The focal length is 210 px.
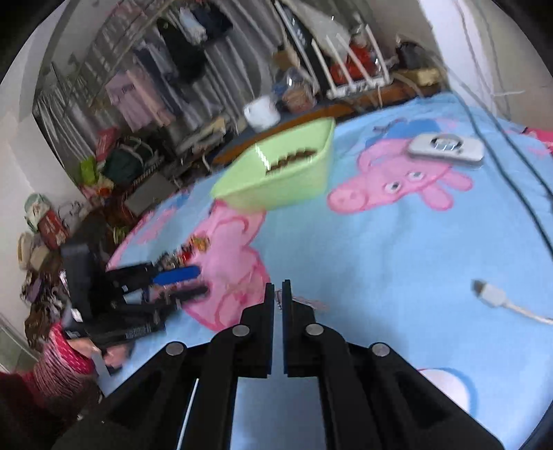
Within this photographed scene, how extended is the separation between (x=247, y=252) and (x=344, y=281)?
121 mm

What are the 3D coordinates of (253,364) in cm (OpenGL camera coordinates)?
(-0.9, -4.6, -6.6)

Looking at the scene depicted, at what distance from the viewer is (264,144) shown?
14.22 inches

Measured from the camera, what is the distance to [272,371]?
12.6 cm

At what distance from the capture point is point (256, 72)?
1.393m

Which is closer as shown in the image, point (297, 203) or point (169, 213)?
point (297, 203)

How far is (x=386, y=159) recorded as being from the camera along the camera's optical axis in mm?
229

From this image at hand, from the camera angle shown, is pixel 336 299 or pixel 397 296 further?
pixel 336 299

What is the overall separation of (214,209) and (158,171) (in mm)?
1993

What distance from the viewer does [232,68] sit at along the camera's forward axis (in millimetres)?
1347

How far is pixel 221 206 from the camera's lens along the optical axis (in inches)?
14.61

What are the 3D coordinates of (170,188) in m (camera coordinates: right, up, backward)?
(-1.062, 0.465, -1.870)

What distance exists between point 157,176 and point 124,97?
0.952m

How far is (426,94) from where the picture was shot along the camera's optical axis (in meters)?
0.312

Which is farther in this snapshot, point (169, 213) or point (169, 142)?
point (169, 142)

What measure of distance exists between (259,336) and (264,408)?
8.1 centimetres

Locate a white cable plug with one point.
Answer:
[490, 294]

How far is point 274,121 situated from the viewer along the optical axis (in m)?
0.510
